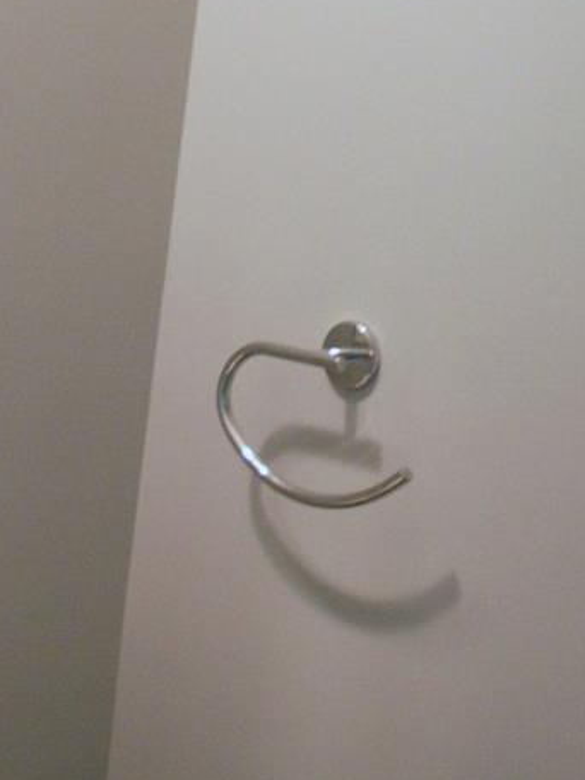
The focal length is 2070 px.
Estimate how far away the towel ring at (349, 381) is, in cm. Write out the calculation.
Endpoints: (290, 345), (330, 512)
Actual size ≈ 15.0 cm
Apparent size = sqrt((330 - 290)^2 + (512 - 345)^2) = 172 px
Distance from the camera = focal length * actual size / apparent size = 2070 * 15.0 / 172 = 180.5 cm
